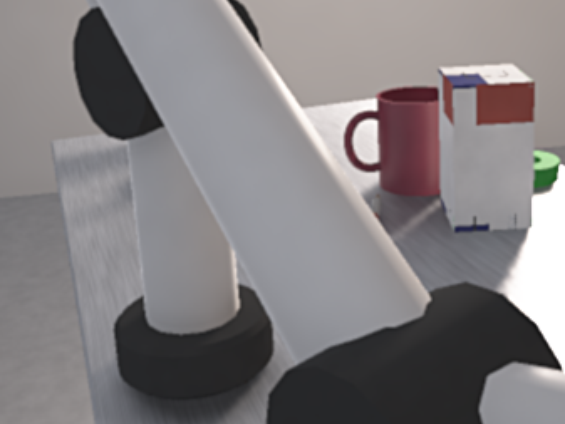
From where this photo was taken, how far away is the mug near (403, 141)? (in cm)
Answer: About 84.4 centimetres.
how far is the spot at (482, 71) from the mug near (403, 141) in real life
(in cm)
Answer: About 11.5 centimetres.
Give me the range from the camera to the box near (487, 148). (in cm)
Answer: About 73.6 centimetres.
